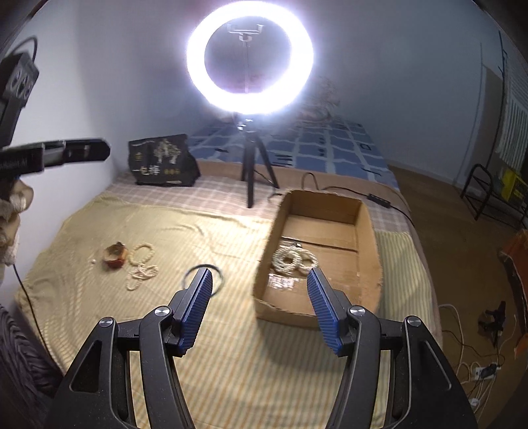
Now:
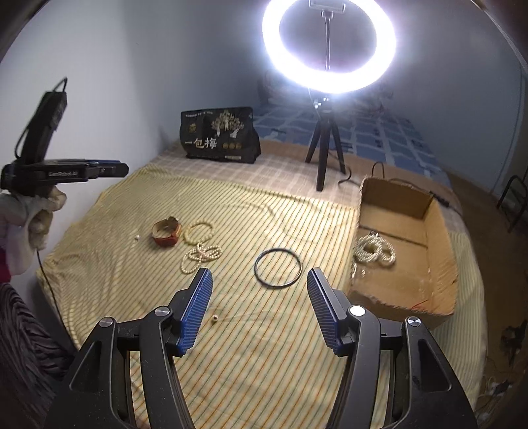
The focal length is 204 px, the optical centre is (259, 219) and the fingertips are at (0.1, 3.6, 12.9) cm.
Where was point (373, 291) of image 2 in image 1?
[289, 300]
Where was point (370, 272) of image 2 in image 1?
[287, 281]
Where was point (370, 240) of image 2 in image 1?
[289, 251]
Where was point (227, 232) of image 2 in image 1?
[163, 252]
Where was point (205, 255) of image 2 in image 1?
[145, 274]
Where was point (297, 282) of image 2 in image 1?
[218, 293]
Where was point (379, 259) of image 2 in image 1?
[298, 269]
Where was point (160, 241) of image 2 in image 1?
[110, 264]
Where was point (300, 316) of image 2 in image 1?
[219, 323]
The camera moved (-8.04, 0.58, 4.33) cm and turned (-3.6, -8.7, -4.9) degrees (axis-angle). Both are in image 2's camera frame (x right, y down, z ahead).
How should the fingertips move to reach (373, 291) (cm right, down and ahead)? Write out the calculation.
Match in image 1: (289, 300)
Lens distortion: too large to triangulate
Depth by eye ≈ 24.2 cm
Right of the camera ≈ 16.0 cm
Down from the camera ≈ 10.2 cm
Offset = (right, down, depth) - fingertips = (16.0, 10.2, 24.2) - (0.1, 3.6, 12.9) = (15.9, 6.6, 11.3) cm
Between the fingers? no
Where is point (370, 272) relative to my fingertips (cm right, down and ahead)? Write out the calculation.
Match in image 1: (287, 281)
Lens distortion: too large to triangulate
Depth by eye ≈ 26.5 cm
Right of the camera ≈ 16.5 cm
Down from the camera ≈ 7.9 cm
Offset = (right, down, depth) - fingertips = (16.5, 7.9, 26.5) - (0.1, 3.6, 12.9) = (16.4, 4.3, 13.6) cm
Between the fingers? no
